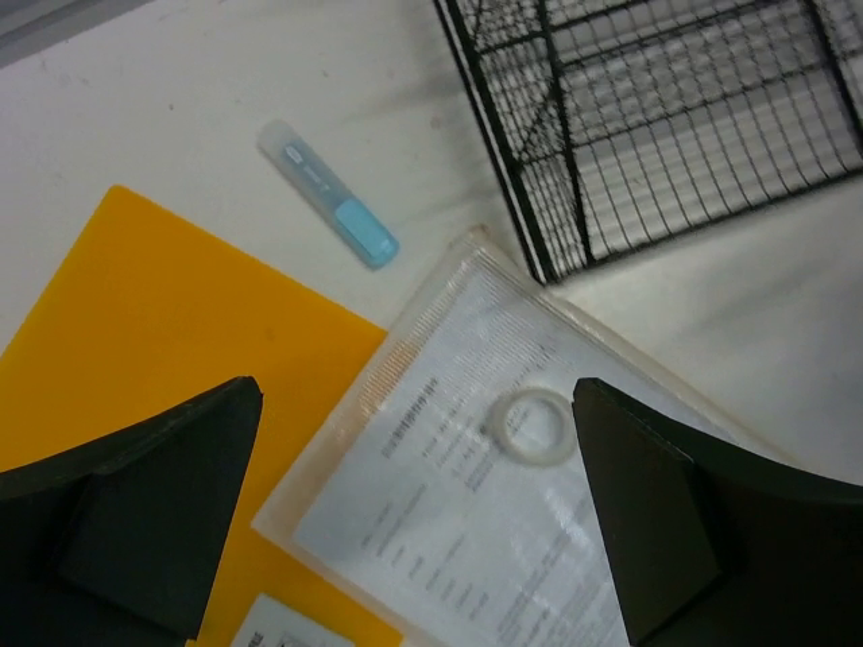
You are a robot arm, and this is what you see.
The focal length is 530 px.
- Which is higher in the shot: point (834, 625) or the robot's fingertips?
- The robot's fingertips.
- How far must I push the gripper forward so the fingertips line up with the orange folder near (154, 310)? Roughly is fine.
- Approx. 6in.
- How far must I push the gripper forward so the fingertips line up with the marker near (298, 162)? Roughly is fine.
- Approx. 8in.
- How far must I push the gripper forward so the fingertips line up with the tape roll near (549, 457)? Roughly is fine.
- Approx. 3in.
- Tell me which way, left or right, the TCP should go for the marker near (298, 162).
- Left.
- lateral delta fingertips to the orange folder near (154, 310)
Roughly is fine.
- Left 7in.
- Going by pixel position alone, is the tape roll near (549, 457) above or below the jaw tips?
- Below.
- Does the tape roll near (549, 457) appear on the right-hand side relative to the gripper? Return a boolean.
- True
